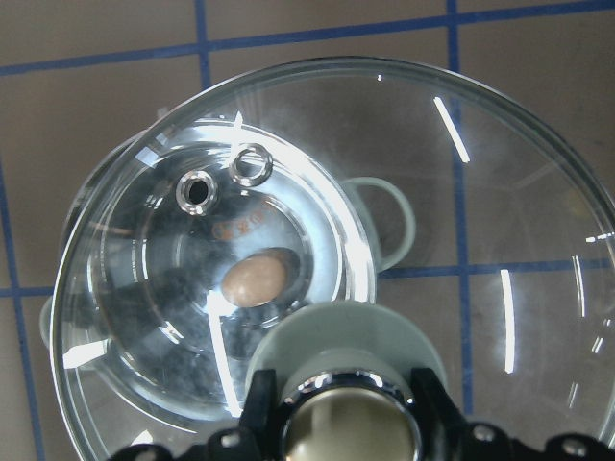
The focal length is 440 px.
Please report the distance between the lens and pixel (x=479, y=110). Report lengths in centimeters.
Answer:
Looks like 20 cm.
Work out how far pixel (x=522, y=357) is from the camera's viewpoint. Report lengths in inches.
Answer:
Roughly 18 in.
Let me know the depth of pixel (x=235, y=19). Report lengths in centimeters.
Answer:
About 44 cm from the camera.
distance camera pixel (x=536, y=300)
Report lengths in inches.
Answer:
Roughly 17 in from the viewpoint.
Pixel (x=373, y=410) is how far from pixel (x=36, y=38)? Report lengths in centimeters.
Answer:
The distance is about 51 cm.
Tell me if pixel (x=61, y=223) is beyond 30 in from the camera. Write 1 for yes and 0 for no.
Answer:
0
